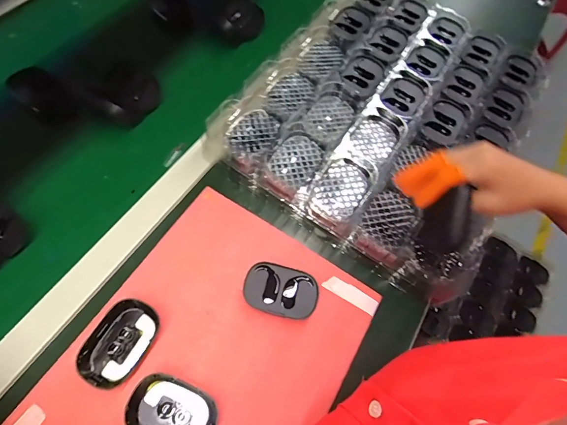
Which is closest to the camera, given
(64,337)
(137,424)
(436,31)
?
(137,424)

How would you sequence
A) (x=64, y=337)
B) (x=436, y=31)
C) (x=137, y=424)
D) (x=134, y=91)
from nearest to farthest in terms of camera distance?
1. (x=137, y=424)
2. (x=64, y=337)
3. (x=134, y=91)
4. (x=436, y=31)

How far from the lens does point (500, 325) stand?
15.42 inches

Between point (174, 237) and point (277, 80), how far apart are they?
0.927 ft

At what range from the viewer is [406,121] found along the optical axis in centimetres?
50.8

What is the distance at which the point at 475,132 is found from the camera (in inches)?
21.07

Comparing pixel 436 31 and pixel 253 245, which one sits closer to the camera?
pixel 253 245

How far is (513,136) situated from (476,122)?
0.194 ft

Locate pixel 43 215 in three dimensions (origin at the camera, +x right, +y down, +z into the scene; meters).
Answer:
(-0.310, 0.003, 0.447)

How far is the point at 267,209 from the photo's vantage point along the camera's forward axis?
1.587 ft

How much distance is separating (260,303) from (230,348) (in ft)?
0.190

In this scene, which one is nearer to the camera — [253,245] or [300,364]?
[300,364]

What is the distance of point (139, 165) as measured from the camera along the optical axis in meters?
0.490

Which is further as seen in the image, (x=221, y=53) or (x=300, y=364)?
(x=221, y=53)

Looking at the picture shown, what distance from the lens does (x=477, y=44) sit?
2.063 ft

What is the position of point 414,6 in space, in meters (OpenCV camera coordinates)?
(0.244, -0.385, 0.646)

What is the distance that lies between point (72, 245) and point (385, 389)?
1.316 ft

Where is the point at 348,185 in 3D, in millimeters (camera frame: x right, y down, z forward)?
(88, -37, 472)

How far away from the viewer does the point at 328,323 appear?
1.369 ft

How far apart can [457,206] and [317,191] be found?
6.62 inches

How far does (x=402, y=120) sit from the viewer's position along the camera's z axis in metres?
0.503

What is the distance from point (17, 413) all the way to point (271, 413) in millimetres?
263

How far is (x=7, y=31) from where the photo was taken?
56.4 cm
